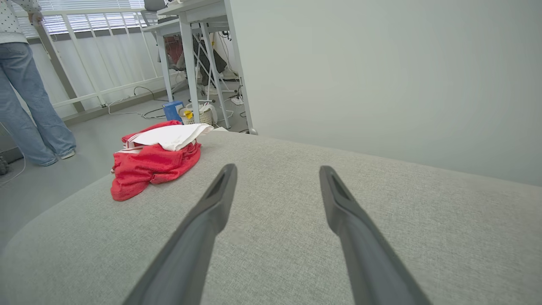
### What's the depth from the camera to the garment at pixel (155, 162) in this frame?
372mm.

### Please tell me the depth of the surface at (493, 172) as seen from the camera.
410mm.

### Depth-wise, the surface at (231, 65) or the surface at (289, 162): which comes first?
The surface at (289, 162).

